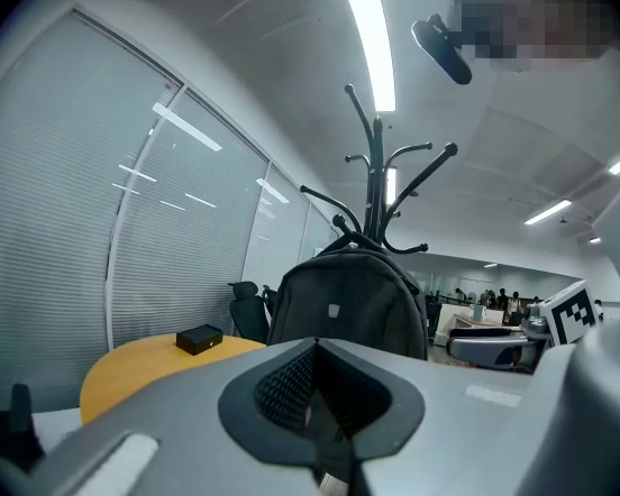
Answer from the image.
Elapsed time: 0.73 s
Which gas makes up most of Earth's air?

Nitrogen

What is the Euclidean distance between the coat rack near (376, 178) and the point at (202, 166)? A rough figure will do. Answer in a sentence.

Measured point to point, the coat rack near (376, 178) and the point at (202, 166) are 1261 mm apart.

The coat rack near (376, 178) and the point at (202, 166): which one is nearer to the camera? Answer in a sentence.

Between the coat rack near (376, 178) and the point at (202, 166), the one closer to the camera is the coat rack near (376, 178).

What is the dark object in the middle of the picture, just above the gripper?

It is a dark backpack.

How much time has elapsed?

0.73 s

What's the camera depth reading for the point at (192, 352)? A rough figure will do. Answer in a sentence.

The point at (192, 352) has a depth from the camera of 659 mm.

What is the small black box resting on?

The small black box is on a round yellow-orange table.

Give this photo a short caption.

Wrist-camera view of an office

